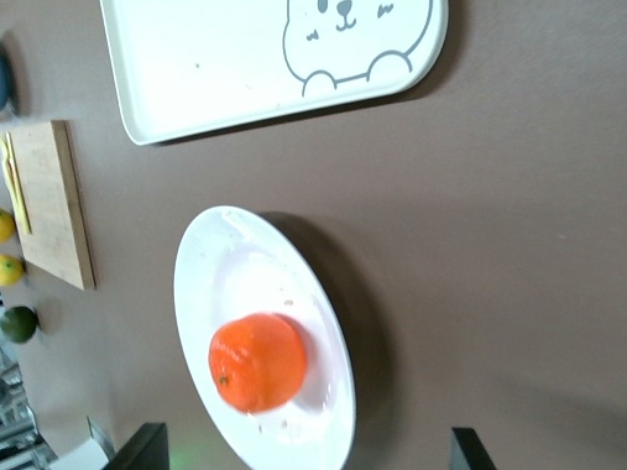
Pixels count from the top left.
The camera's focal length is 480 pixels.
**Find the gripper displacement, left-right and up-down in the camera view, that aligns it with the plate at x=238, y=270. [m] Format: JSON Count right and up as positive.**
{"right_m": -0.075, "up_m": 0.027}

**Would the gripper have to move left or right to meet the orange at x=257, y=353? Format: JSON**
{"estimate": "left"}

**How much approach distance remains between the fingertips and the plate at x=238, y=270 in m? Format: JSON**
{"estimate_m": 0.238}

